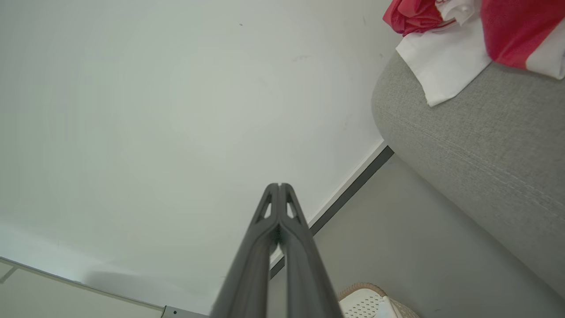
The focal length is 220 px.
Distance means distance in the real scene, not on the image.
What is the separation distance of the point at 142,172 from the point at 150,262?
1.423ft

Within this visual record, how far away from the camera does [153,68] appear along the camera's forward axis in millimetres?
541

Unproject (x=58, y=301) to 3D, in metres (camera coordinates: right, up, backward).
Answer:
(-0.797, -0.447, -0.721)

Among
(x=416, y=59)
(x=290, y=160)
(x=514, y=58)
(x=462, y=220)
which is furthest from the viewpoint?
(x=290, y=160)

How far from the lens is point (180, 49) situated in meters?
0.524

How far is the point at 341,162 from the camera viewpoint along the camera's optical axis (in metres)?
0.710

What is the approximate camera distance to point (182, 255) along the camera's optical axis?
34.44 inches

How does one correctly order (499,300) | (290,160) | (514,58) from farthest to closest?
(290,160) > (499,300) > (514,58)

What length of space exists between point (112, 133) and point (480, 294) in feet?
3.147

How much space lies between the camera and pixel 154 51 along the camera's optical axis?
0.522 metres

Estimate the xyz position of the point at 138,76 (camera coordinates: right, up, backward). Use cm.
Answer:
(-37.0, 26.3, -54.7)

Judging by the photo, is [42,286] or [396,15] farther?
[42,286]

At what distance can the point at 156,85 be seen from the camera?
561 mm

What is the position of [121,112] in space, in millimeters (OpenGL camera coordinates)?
(-446, 180, -590)

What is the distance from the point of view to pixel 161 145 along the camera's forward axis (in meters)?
0.644

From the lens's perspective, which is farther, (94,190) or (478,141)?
(94,190)

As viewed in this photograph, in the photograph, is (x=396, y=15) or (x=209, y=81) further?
(x=209, y=81)

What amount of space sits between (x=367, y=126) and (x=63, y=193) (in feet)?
3.372

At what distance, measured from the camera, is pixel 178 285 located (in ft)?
3.176

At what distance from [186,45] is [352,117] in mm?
486

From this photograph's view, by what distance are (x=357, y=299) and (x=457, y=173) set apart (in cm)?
34.6

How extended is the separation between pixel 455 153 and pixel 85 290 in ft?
3.848

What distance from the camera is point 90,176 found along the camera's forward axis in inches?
26.71
